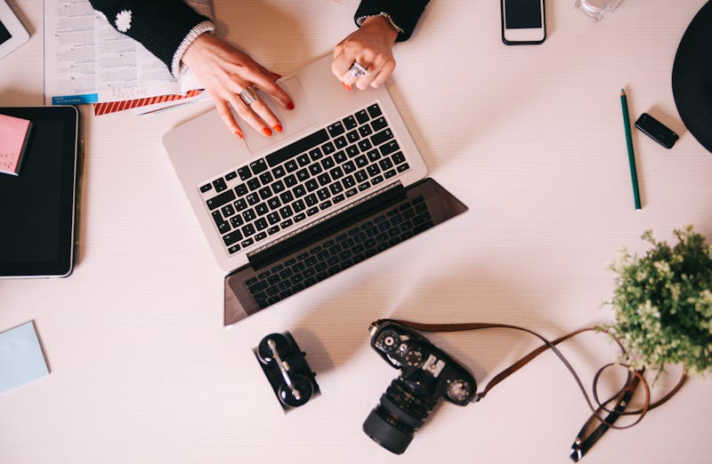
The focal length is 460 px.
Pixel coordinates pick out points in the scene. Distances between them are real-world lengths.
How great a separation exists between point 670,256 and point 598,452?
13.9 inches

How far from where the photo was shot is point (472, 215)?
774 millimetres

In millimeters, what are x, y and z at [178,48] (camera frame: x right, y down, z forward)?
(-297, -307, 768)

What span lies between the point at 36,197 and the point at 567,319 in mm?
908

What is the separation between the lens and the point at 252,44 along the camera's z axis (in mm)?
804

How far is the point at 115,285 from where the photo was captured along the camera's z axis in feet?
2.58

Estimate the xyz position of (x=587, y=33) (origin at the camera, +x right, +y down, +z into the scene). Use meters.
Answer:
(0.39, -0.34, 0.78)

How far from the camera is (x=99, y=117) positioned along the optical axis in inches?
31.6

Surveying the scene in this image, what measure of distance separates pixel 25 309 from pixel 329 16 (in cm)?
73

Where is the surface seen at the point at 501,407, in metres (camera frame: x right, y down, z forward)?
(0.24, 0.29, 0.76)

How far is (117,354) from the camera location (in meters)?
0.78

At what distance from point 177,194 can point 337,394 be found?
0.44 m

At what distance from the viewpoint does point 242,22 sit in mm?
806

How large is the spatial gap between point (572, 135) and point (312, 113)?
17.2 inches

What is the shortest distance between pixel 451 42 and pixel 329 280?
0.46 meters

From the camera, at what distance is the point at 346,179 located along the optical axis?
0.75 m

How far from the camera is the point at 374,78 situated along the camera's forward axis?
0.75m

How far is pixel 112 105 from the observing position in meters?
0.80
